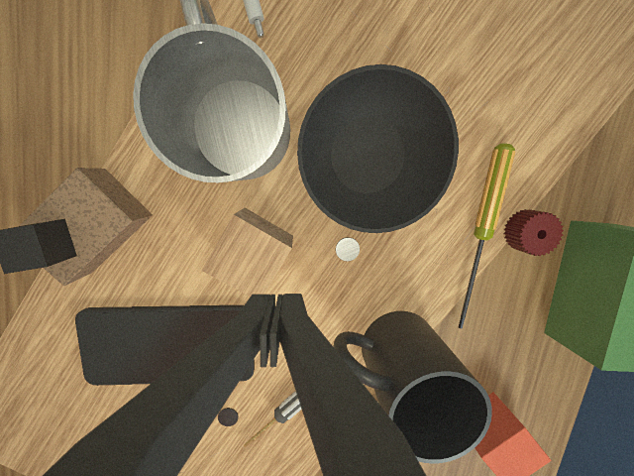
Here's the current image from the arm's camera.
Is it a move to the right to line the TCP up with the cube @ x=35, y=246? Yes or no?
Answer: no
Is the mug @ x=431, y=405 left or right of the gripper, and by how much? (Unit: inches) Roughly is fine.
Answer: Looks like 5 inches to the right.
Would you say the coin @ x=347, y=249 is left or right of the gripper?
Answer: Going by the photo, right.
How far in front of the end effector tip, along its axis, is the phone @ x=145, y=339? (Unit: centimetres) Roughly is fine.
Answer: Around 12 centimetres to go.
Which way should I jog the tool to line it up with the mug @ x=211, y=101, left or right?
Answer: Pretty sure it's left.
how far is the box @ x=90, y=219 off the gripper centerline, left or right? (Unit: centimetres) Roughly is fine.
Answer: Probably 13 centimetres to the left.
